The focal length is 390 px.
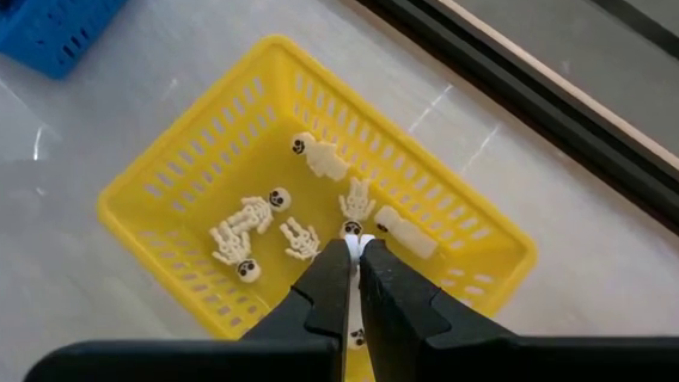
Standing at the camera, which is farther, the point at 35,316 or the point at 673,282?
the point at 673,282

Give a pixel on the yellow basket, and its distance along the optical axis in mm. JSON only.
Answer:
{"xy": [171, 179], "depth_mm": 180}

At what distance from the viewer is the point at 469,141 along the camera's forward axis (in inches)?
9.22

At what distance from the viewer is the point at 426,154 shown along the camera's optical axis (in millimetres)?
169

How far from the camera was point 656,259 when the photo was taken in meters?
0.224

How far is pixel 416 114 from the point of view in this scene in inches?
9.32

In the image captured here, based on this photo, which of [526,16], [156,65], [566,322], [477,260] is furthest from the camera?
[526,16]

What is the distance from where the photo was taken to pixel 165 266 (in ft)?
0.510

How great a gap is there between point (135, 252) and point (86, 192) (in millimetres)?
89

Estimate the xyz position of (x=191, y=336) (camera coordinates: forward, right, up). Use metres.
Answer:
(0.199, -0.078, -0.076)

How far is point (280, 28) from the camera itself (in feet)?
0.805

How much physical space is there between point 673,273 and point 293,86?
23.5cm

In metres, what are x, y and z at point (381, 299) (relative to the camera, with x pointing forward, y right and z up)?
(0.081, 0.009, -0.023)

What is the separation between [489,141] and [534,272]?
79 millimetres

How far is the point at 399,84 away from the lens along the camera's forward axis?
0.240 meters

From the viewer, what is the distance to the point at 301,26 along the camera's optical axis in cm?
24.6

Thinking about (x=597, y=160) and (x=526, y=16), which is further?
(x=526, y=16)

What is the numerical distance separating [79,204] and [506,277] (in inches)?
8.76
